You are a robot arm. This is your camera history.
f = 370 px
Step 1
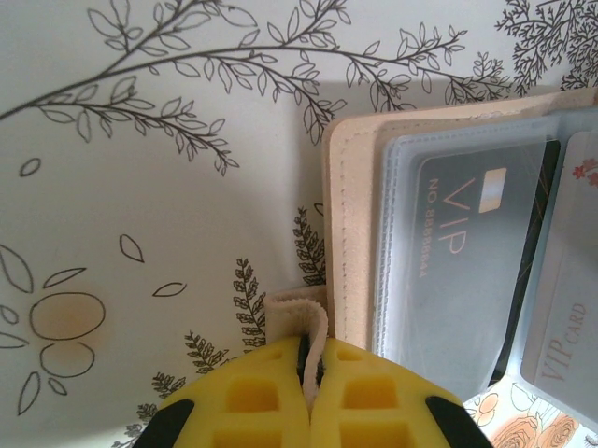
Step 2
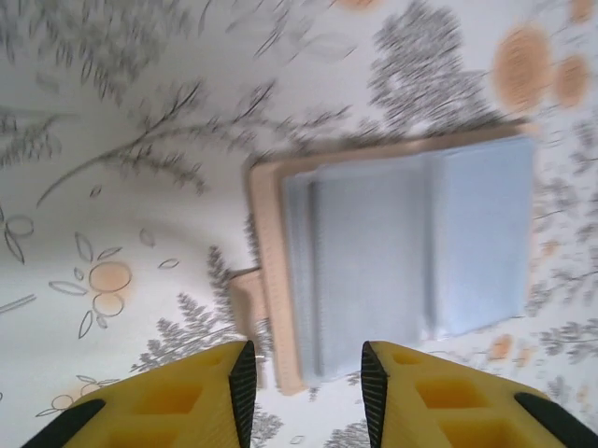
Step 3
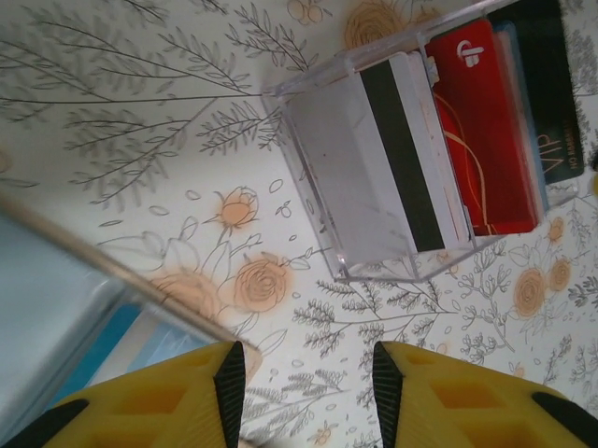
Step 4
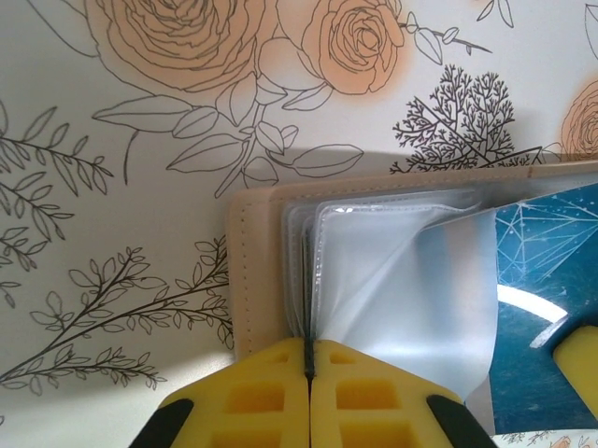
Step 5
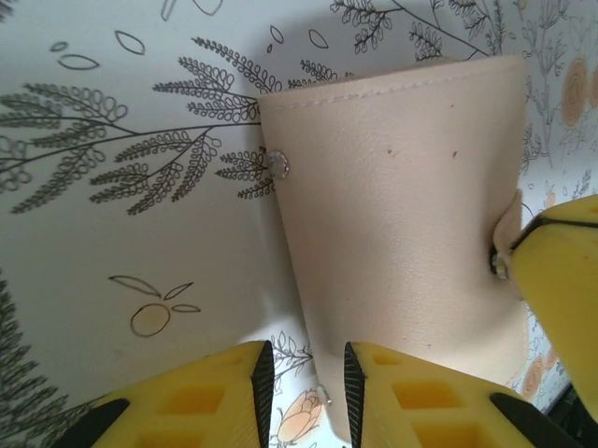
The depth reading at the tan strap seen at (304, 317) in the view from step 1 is 3.6 in.
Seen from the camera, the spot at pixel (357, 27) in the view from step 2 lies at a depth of 5.6 in.
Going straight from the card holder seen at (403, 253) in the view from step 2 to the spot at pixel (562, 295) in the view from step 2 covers 5.8 in.
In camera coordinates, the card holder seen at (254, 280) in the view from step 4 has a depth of 3.8 in.
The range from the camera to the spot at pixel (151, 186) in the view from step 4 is 3.2 in.
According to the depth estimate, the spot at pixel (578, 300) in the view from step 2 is 10.0 in from the camera.
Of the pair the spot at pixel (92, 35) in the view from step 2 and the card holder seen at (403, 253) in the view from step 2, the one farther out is the card holder seen at (403, 253) in the view from step 2.
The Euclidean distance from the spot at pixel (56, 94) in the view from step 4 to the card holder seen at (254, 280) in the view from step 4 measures 2.3 in.
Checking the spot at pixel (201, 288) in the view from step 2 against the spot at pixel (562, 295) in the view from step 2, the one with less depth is the spot at pixel (201, 288) in the view from step 2.
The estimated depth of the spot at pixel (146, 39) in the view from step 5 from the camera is 2.8 in.
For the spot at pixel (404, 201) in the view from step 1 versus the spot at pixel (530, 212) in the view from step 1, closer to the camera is the spot at pixel (404, 201) in the view from step 1.
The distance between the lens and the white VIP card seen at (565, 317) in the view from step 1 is 4.4 in.
